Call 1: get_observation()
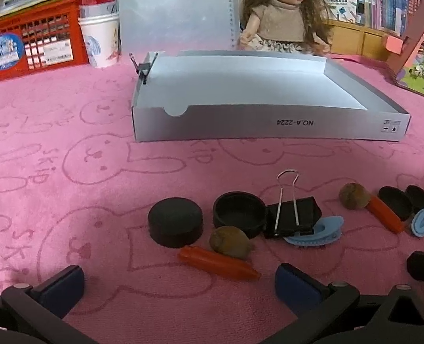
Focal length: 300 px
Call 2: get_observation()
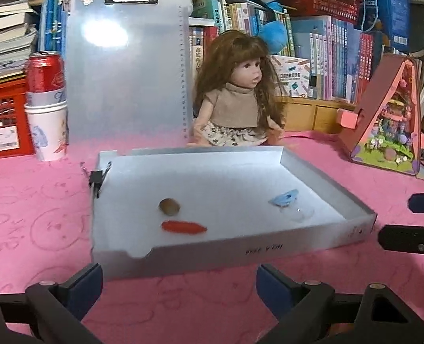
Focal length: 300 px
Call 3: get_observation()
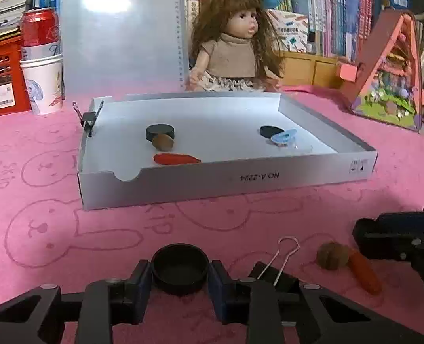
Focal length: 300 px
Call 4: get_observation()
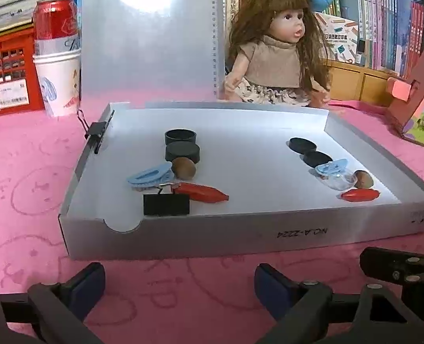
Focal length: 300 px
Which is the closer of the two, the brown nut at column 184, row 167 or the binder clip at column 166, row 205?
Of the binder clip at column 166, row 205 and the brown nut at column 184, row 167, the one nearer the lens is the binder clip.
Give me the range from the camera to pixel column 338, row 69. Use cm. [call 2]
Pixel column 338, row 69 has a depth from the camera of 73.9 cm.
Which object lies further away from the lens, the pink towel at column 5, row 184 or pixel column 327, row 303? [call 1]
Of the two, the pink towel at column 5, row 184 and pixel column 327, row 303, the farther is the pink towel at column 5, row 184.
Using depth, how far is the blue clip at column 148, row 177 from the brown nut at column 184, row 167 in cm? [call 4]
The segment joining the blue clip at column 148, row 177 and the brown nut at column 184, row 167 has a length of 3.3 cm.
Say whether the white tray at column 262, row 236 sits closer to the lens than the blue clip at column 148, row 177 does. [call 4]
Yes.
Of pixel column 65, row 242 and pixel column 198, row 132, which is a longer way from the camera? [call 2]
Looking at pixel column 65, row 242 and pixel column 198, row 132, the one further back is pixel column 198, row 132.
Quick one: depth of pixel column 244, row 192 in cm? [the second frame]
From the lens, pixel column 244, row 192 is about 39.5 cm away.
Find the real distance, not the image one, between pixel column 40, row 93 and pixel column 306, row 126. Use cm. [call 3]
Pixel column 40, row 93 and pixel column 306, row 126 are 42.8 cm apart.
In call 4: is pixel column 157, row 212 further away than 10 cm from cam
Yes.
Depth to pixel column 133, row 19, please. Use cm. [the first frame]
The range from the camera to pixel column 133, row 19 is 48.4 cm.
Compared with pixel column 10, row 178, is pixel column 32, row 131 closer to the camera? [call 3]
No.
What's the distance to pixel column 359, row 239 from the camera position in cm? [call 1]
The range from the camera to pixel column 359, row 239 is 18.1 cm.
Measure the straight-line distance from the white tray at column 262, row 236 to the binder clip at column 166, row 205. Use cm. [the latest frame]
A string stretched from the white tray at column 262, row 236 to the binder clip at column 166, row 205 would measure 7.1 cm.
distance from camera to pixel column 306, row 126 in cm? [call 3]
The range from the camera to pixel column 306, row 126 is 41.9 cm.
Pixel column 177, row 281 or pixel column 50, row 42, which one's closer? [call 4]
Depth-wise, of pixel column 50, row 42 and pixel column 177, row 281, the nearer is pixel column 177, row 281.
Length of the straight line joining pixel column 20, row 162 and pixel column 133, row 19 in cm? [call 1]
The estimated distance from pixel column 133, row 19 to pixel column 20, row 162 is 37.2 cm.
